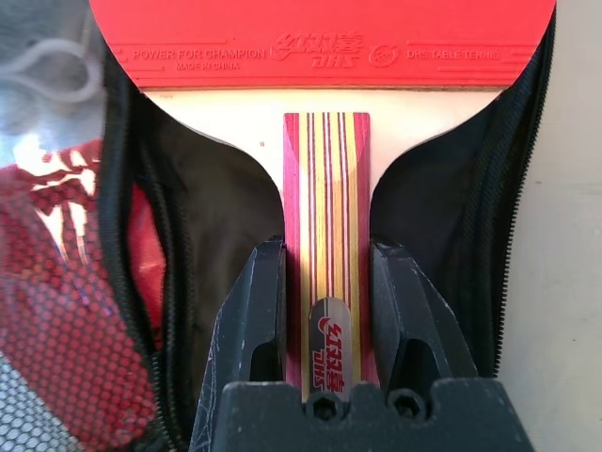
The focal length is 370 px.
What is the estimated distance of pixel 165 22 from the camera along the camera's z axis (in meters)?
0.110

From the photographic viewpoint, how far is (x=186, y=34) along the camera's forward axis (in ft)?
0.365

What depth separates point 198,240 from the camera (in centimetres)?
15.0

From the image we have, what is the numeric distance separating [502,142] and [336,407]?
128 millimetres

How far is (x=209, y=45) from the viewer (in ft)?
0.369

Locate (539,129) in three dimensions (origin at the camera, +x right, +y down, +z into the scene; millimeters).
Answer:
(101, -40, 153)

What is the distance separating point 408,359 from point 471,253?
7.1 centimetres

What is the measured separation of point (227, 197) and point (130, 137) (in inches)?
1.96

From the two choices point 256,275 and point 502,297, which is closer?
point 256,275

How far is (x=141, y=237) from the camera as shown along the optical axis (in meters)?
0.152

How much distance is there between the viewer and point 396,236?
14.4 centimetres

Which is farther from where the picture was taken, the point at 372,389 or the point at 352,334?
the point at 352,334

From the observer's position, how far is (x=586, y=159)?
14.8 centimetres

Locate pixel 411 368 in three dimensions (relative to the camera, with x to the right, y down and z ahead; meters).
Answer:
(0.026, 0.032, 0.084)

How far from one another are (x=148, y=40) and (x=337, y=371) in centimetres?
11.3

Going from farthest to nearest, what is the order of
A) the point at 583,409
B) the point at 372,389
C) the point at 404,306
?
the point at 583,409
the point at 404,306
the point at 372,389

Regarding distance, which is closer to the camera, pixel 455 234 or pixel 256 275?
pixel 256 275

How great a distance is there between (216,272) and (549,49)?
16.2cm

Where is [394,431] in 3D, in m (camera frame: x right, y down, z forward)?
(0.015, 0.031, 0.055)

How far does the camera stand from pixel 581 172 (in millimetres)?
148

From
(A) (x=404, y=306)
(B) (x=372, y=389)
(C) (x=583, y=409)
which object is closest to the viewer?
(B) (x=372, y=389)

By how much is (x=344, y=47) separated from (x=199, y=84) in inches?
1.82

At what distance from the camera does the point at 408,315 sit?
84mm
